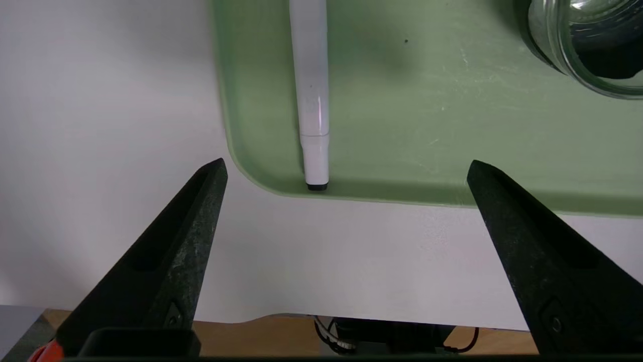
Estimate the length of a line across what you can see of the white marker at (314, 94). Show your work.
Actual size ≈ 1.5 cm
Edge pixels: (296, 95), (328, 94)
Apparent size = sqrt((328 - 296)^2 + (95 - 94)^2) = 32 px
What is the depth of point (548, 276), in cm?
7.9
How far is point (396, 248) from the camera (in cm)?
23.1
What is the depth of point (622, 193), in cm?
18.5
